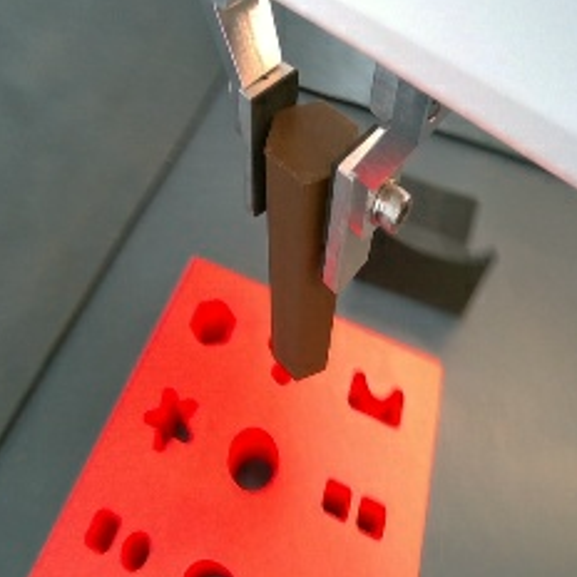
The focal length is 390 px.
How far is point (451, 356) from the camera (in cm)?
38.3
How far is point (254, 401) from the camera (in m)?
0.299
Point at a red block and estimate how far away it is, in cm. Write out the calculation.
Position in the image: (344, 453)
Endpoints: (103, 433), (419, 568)
Apparent size = √((419 - 103)² + (568 - 433)²) = 344 px
True size ≈ 23.0 cm
Depth = focal length × true size / apparent size = 390 × 23.0 / 344 = 26.1 cm
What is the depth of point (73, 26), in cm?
39.9
